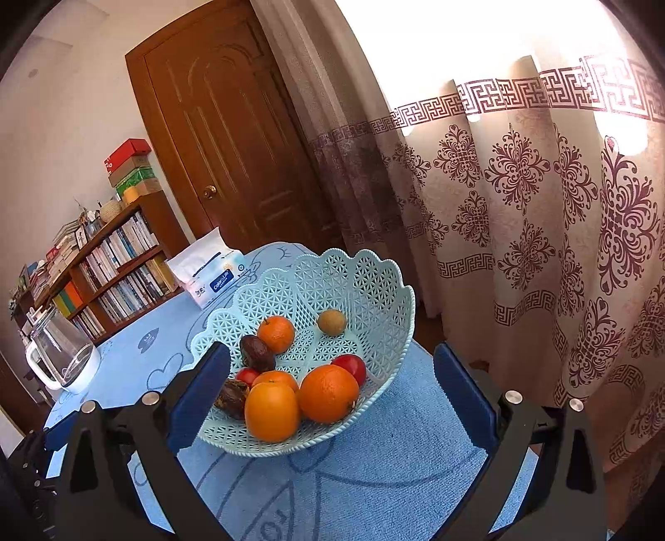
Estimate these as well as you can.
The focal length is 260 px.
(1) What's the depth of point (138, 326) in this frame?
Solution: 47.3 centimetres.
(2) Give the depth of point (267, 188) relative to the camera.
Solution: 126.3 centimetres.
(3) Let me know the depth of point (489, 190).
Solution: 32.8 centimetres.
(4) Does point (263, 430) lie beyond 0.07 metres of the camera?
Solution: Yes.
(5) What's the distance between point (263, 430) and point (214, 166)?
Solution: 134.8 centimetres.
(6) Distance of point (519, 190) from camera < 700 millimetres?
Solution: Yes.
